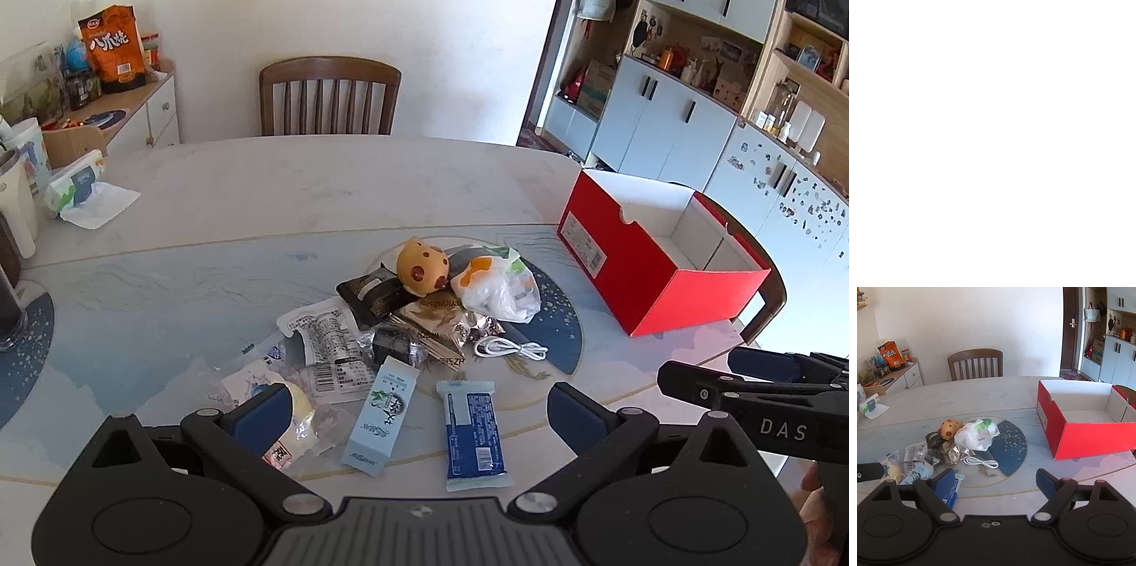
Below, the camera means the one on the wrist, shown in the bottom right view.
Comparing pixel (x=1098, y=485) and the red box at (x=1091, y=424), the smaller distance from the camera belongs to pixel (x=1098, y=485).
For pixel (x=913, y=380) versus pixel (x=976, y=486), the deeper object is pixel (x=913, y=380).
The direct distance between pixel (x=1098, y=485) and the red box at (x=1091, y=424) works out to 242mm.
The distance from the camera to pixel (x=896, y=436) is 448mm.
